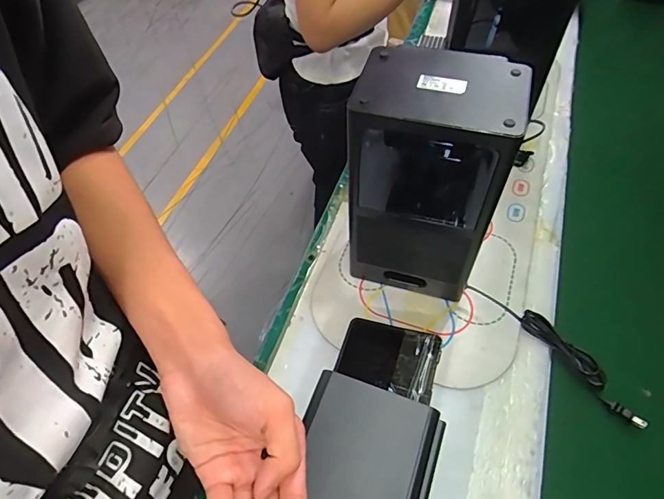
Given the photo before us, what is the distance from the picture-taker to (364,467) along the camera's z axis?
447mm

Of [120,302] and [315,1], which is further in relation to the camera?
[315,1]

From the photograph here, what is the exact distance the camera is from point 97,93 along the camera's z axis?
33.1 centimetres

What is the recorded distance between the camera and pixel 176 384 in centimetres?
31.0

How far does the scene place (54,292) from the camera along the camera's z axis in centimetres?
25.5

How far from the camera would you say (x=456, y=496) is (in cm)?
58.3

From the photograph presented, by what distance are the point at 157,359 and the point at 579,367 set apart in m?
0.608

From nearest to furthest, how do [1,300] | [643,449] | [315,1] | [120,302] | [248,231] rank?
[1,300]
[120,302]
[643,449]
[315,1]
[248,231]

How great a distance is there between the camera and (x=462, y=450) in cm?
61.7

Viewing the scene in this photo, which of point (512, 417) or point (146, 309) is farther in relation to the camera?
point (512, 417)

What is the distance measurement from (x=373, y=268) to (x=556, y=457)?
1.296 feet

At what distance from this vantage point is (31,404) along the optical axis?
241 millimetres

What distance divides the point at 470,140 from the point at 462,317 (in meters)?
0.340

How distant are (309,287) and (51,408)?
55.3cm

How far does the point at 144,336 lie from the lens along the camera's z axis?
0.330 m

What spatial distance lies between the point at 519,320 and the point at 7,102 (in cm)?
69.3

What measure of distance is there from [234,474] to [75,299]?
0.151 meters

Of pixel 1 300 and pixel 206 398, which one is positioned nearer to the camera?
pixel 1 300

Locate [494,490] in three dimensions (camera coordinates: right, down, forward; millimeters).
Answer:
(210, 312, 586)

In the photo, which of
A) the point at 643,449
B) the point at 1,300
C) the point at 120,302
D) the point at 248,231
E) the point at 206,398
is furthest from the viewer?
the point at 248,231

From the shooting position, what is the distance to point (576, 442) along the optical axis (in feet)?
2.194

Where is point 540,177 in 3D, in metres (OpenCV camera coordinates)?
(0.405, -0.139, 0.877)

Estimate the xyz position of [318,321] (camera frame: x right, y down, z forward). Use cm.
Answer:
(-2.1, 11.8, 74.4)
